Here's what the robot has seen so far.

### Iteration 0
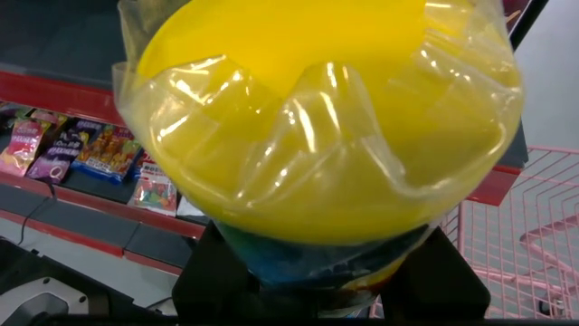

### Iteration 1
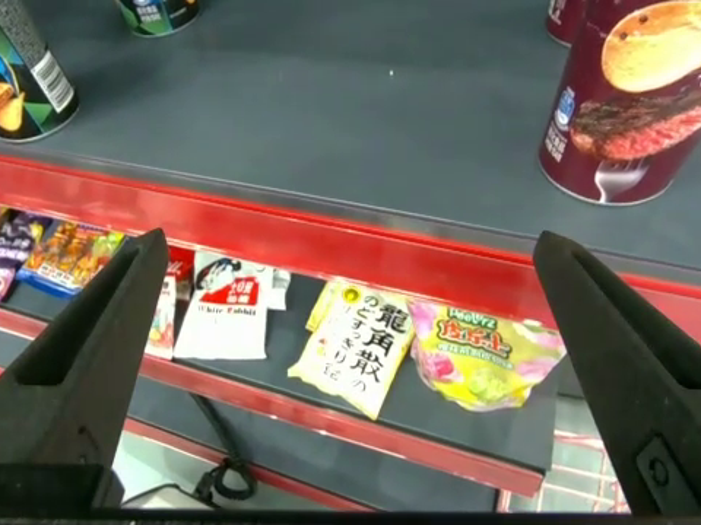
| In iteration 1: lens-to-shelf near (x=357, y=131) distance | 0.299 meters |
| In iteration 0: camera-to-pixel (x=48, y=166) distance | 0.789 meters |
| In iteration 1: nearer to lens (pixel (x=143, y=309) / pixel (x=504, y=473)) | pixel (x=143, y=309) |
